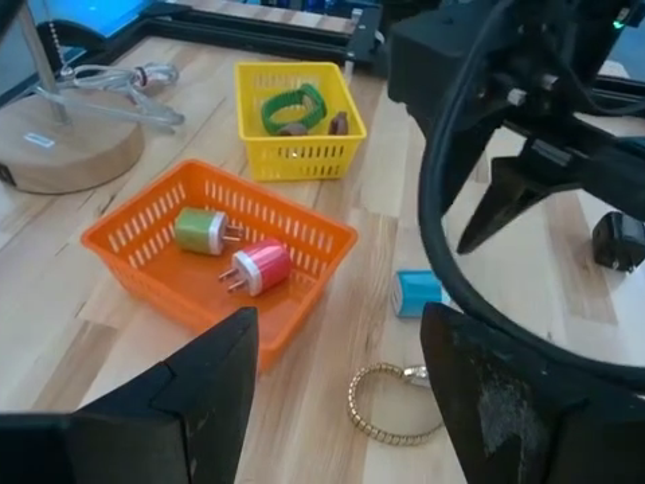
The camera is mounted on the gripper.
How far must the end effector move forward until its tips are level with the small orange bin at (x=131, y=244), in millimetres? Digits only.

201

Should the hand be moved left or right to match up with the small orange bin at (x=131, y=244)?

left

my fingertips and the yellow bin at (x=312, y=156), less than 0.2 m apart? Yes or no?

no

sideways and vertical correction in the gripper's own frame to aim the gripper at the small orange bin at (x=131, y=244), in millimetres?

left 138; down 51

